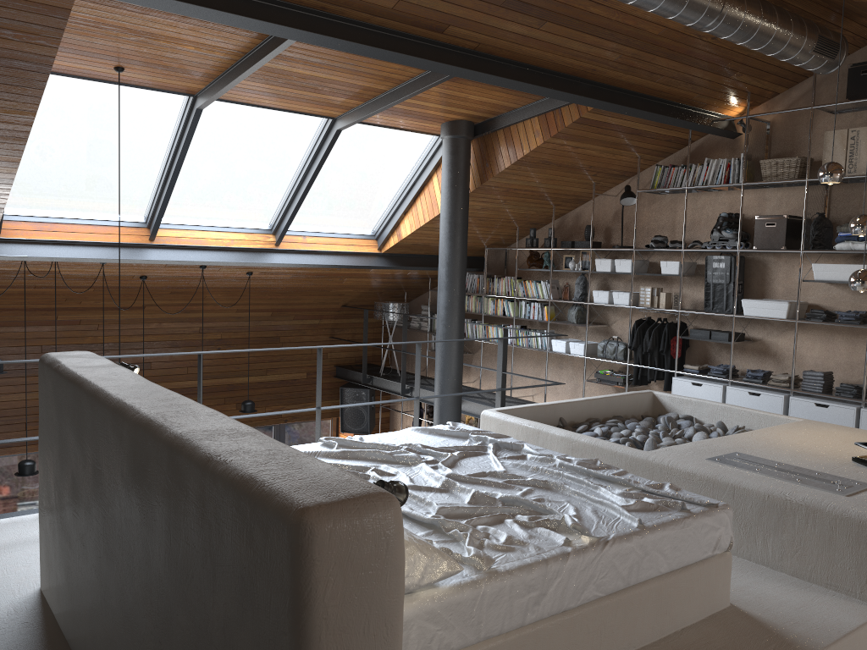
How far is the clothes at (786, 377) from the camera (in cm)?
644.8
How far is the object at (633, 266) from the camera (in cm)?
772.6
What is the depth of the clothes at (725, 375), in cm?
693.4
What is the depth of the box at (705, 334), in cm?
708.1
